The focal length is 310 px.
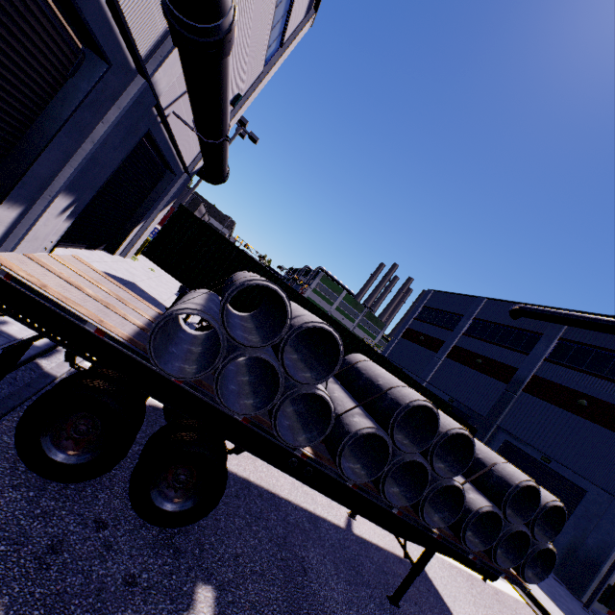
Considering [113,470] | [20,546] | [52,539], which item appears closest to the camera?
[20,546]

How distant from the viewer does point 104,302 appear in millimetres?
4062

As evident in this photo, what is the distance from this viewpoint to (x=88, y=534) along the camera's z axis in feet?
10.1

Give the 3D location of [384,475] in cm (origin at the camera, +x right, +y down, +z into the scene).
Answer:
(114, 247, 454)

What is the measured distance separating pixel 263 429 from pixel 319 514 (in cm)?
356

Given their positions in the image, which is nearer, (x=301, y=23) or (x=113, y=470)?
(x=113, y=470)

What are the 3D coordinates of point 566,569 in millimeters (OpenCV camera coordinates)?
(12600, 12740, 14961)

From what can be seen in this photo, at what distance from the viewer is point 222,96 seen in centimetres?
724

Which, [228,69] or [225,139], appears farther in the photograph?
[225,139]

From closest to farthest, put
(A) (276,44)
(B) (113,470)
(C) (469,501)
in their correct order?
(B) (113,470) < (C) (469,501) < (A) (276,44)

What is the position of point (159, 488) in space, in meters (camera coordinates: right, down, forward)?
(-1.78, 2.19, 3.71)

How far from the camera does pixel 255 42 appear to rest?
1133 centimetres

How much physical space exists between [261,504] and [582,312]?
26282mm

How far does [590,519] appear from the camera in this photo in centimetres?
1548

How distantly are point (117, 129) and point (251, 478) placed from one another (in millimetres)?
8087

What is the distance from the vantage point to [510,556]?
5664 millimetres

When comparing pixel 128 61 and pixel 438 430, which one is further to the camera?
pixel 128 61

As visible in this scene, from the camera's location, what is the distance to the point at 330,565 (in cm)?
512

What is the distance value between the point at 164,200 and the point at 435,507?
50.0ft

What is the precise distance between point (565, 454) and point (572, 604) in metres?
7.84

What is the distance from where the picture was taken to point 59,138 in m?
5.95

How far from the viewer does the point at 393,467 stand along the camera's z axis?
4516mm

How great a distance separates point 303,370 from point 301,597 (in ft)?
9.90
